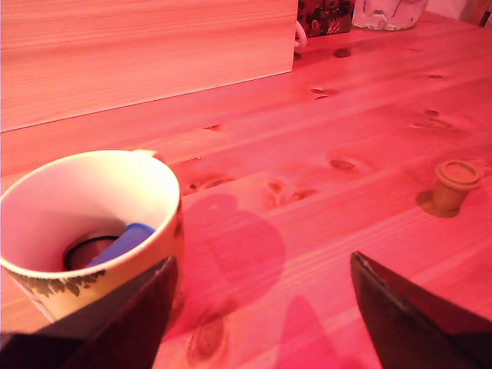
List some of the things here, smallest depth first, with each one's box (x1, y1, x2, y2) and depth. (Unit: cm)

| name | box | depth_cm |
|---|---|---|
| blue plastic object | [85, 223, 155, 268] | 18.0 |
| white mug | [0, 150, 184, 321] | 19.2 |
| black ring | [63, 235, 118, 271] | 20.0 |
| wooden box | [2, 0, 298, 131] | 33.9 |
| white mug | [294, 21, 307, 48] | 49.7 |
| dark red patterned box | [298, 0, 355, 37] | 55.5 |
| clear glass bowl | [352, 0, 427, 31] | 59.2 |

